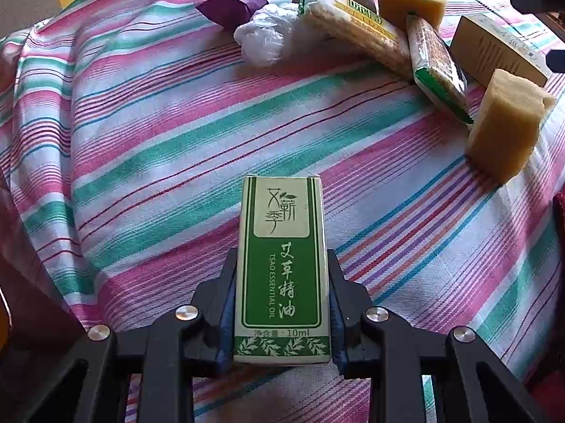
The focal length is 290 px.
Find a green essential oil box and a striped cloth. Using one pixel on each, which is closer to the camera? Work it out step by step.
Green essential oil box: at (282, 277), depth ≈ 9.3 cm
Striped cloth: at (128, 117), depth ≈ 16.8 cm
Depths: 9.3 < 16.8
Closer: green essential oil box
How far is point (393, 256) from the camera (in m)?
0.127
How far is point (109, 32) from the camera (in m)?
0.229
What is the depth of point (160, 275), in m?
0.118
